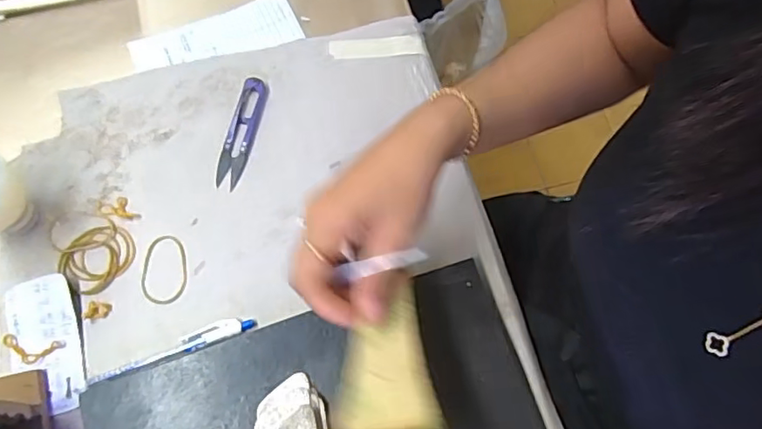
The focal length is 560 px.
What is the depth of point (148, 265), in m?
0.451
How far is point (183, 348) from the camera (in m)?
0.425
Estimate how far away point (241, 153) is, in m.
0.482
